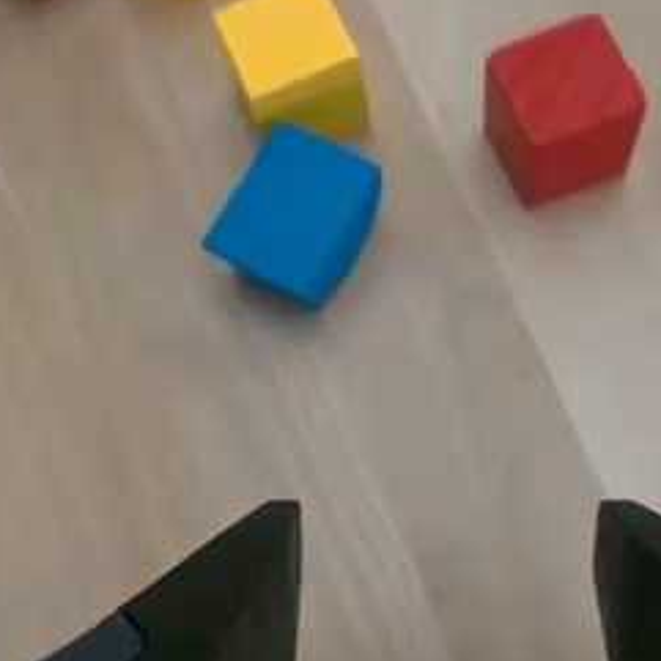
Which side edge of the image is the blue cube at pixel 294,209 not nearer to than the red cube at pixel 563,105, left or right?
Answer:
right
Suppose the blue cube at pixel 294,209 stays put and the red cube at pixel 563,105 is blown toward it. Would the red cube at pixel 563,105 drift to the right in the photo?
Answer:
no
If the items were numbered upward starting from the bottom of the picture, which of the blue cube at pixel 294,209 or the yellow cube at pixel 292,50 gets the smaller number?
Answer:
the blue cube
